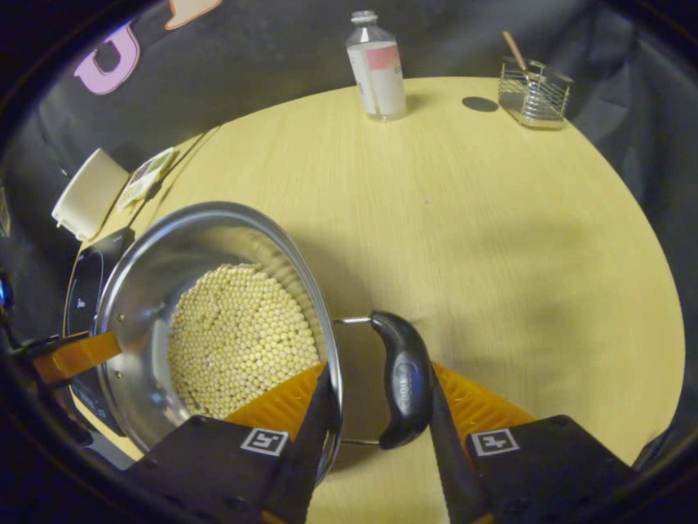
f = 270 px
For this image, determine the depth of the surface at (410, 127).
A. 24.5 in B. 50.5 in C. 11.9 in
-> C. 11.9 in
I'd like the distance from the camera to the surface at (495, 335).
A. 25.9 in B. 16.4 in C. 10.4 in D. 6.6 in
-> D. 6.6 in
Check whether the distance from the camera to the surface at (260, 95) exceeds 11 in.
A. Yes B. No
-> A. Yes
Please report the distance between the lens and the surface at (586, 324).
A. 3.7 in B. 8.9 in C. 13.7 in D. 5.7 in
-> D. 5.7 in
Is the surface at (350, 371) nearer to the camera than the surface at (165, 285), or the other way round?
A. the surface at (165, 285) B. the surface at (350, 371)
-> B. the surface at (350, 371)
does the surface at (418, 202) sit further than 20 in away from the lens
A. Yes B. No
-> B. No
